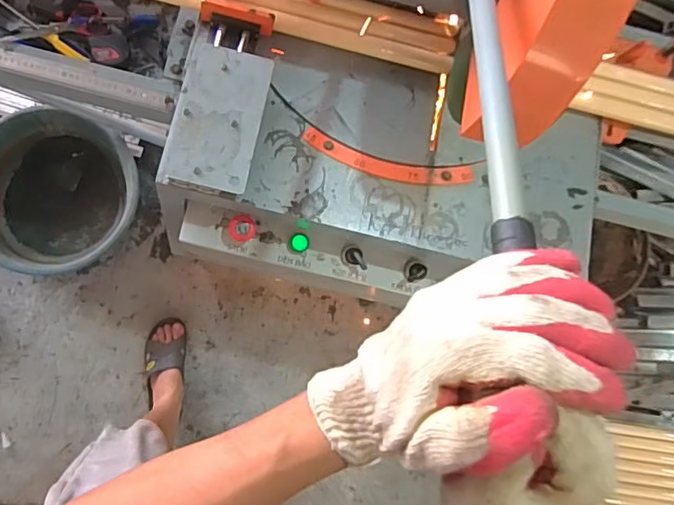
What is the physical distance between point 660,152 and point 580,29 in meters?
1.215

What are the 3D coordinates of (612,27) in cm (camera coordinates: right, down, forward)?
(24.7, -21.0, 55.3)

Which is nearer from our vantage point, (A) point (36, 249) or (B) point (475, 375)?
(B) point (475, 375)

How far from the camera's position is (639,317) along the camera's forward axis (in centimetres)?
155.8

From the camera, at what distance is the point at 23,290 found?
1.304 metres

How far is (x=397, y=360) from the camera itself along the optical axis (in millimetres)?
307

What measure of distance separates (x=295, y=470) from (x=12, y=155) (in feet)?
4.261

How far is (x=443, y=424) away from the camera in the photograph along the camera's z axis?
0.284 meters

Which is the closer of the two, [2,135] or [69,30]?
[69,30]

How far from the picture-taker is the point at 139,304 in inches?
53.44

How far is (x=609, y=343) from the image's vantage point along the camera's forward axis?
12.03 inches

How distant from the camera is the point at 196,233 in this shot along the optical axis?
817 mm

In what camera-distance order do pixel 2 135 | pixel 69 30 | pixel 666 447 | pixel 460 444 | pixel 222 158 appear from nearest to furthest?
pixel 460 444 → pixel 222 158 → pixel 69 30 → pixel 2 135 → pixel 666 447

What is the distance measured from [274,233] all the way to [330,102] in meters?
0.212

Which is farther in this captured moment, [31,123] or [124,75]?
[31,123]

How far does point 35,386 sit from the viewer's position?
4.235 feet

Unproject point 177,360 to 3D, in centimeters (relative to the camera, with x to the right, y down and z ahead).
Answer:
(-40.0, 26.5, 135.9)

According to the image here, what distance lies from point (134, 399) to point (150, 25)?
0.895 metres

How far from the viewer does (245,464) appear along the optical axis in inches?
13.27

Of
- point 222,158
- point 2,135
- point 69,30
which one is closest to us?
point 222,158

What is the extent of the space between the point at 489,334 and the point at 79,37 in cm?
81.0

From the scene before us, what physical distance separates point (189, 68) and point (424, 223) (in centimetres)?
39.8

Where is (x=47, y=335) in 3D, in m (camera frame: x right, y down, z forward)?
(-0.721, 0.208, 1.310)
